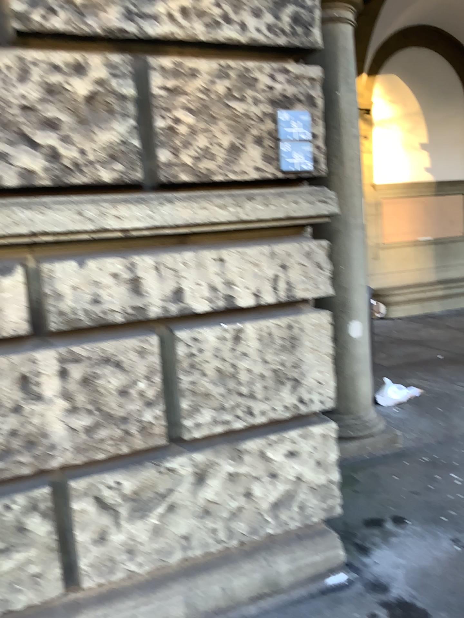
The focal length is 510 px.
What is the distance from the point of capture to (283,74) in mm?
2047

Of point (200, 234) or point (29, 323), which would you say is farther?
point (200, 234)

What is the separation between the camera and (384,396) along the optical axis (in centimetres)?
484

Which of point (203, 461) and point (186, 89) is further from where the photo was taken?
point (203, 461)

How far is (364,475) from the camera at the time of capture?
10.8ft

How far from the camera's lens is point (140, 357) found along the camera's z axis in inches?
76.8

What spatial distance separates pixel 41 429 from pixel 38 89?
118cm

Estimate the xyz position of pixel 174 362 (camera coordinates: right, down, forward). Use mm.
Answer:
(-223, 235, 2004)

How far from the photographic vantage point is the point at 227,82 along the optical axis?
1971 mm

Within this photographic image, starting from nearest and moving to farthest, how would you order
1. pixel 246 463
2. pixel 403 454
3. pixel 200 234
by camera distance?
1. pixel 200 234
2. pixel 246 463
3. pixel 403 454

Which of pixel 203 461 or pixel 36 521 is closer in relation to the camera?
pixel 36 521

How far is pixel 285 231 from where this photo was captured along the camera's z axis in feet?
7.13

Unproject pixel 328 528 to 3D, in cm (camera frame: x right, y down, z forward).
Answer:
(50, 117, 264)

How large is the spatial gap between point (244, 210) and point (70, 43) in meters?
0.86

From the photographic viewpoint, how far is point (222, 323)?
210 cm

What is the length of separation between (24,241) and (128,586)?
1.43m

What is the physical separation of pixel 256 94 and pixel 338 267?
170 cm

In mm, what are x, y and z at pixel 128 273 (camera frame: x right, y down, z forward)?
(-382, -109, 1898)

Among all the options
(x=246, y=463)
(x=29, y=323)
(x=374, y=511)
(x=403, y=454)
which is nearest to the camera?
(x=29, y=323)

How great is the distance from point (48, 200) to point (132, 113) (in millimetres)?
438

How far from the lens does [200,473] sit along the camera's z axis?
2090 millimetres

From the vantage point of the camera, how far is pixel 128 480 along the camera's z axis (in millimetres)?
1987

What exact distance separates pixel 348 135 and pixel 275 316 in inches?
69.6
